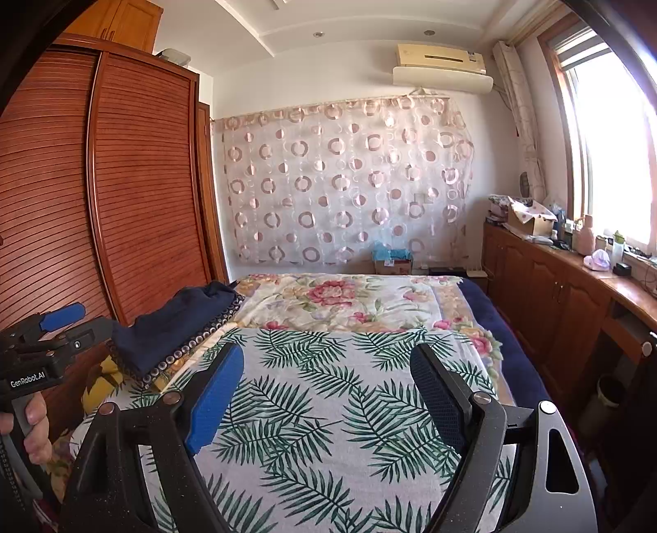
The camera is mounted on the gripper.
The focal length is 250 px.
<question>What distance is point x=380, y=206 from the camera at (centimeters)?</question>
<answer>About 201.4cm.</answer>
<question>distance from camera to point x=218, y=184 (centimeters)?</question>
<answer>About 215.0cm.</answer>
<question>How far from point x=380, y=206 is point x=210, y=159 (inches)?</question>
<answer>About 63.5in.</answer>
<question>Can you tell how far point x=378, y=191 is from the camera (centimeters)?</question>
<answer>About 196.9cm.</answer>
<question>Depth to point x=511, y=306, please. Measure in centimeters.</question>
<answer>About 147.4cm.</answer>
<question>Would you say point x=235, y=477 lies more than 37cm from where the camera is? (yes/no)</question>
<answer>No.</answer>
